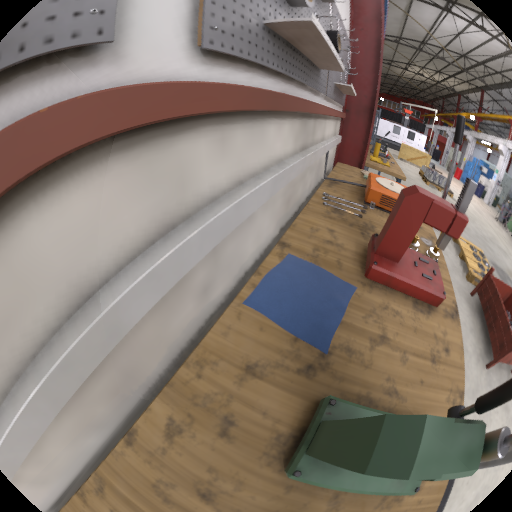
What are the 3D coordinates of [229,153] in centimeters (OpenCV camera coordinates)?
(-5.1, -19.9, 35.4)

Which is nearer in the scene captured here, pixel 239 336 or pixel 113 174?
pixel 113 174

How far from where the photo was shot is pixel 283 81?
0.40m

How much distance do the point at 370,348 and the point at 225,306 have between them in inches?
17.06

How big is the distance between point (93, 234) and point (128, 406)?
396 mm

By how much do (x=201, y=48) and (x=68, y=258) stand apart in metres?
0.33

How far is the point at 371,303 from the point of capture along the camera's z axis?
0.50m

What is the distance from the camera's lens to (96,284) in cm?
20.0

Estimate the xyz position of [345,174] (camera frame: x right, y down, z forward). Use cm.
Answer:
(66.8, -60.8, 131.6)

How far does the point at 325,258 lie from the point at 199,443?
0.61 metres

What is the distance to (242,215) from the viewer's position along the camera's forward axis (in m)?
0.41

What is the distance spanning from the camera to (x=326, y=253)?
2.123 ft

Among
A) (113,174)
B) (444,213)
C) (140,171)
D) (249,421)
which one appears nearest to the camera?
(113,174)

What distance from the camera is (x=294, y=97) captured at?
427mm

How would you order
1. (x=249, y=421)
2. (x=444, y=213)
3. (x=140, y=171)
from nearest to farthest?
(x=140, y=171) → (x=249, y=421) → (x=444, y=213)

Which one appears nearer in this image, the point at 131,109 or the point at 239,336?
the point at 131,109

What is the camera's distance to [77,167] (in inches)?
5.21

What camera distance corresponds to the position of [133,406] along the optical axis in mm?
314

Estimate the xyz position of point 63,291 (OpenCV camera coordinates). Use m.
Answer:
(-0.224, 0.041, 0.155)

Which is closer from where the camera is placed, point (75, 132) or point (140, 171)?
point (75, 132)

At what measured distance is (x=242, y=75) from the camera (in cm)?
27.3

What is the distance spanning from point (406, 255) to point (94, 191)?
2.659ft

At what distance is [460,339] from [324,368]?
51.3 cm
